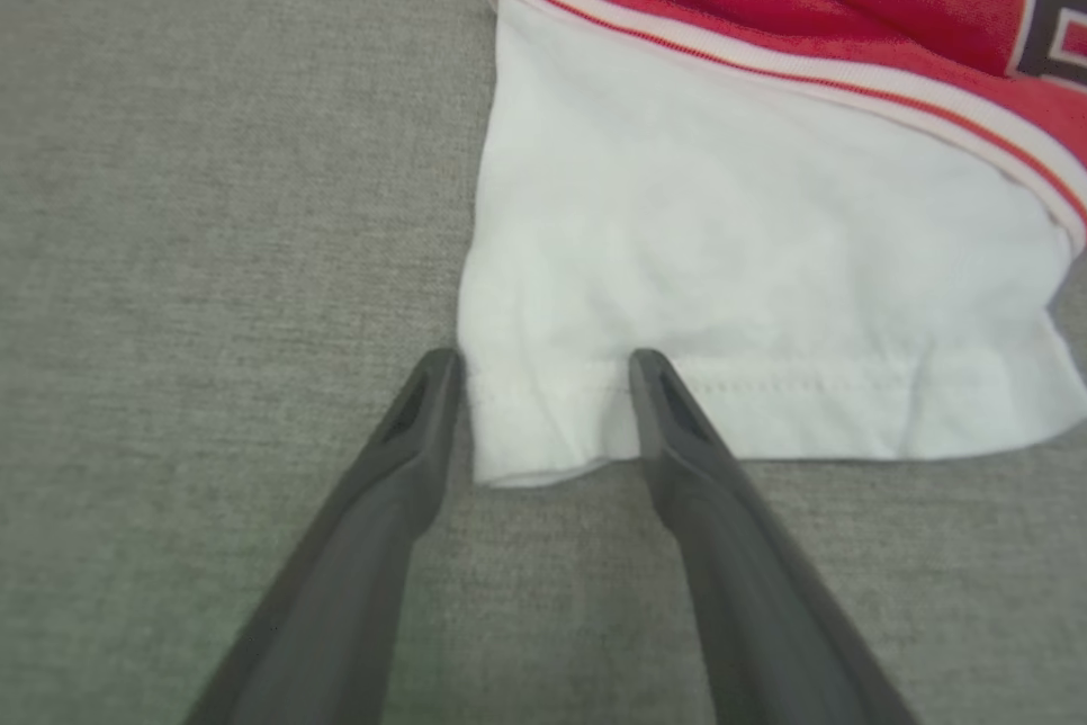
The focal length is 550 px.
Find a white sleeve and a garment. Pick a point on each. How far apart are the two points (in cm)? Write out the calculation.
White sleeve: at (728, 224), depth ≈ 11.7 cm
Garment: at (828, 132), depth ≈ 12.7 cm
Difference across the image ≈ 3.5 cm
Depth difference = 12.7 - 11.7 = 1.0 cm
Total distance = √(difference across the image² + depth difference²) = √(3.5² + 1.0²) = 3.6 cm
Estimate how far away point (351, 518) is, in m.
0.069
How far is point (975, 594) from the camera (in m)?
0.098
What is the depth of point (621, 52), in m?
0.140
